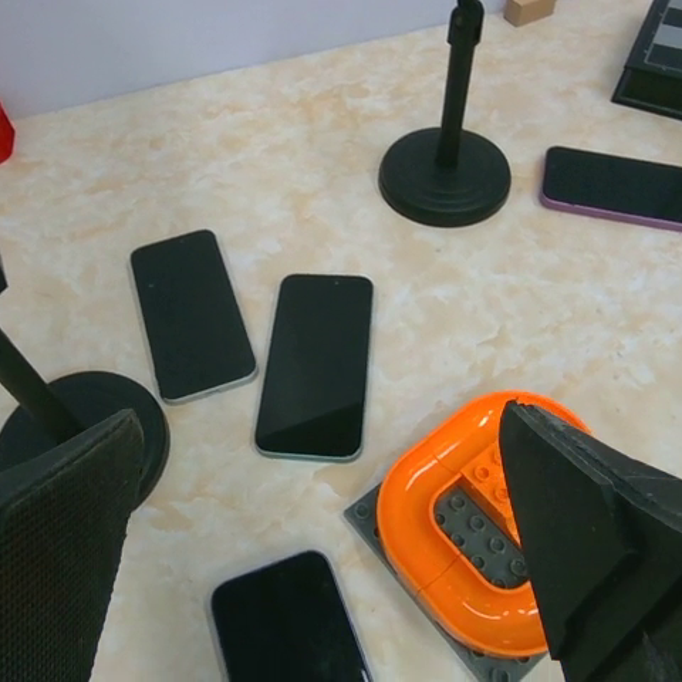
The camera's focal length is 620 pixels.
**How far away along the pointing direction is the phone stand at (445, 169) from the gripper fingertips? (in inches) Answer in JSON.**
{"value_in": 14}

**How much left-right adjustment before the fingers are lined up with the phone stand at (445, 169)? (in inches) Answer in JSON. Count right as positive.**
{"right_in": 4}

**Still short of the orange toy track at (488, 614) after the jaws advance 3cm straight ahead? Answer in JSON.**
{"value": false}

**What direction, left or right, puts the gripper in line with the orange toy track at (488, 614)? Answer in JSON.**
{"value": "right"}

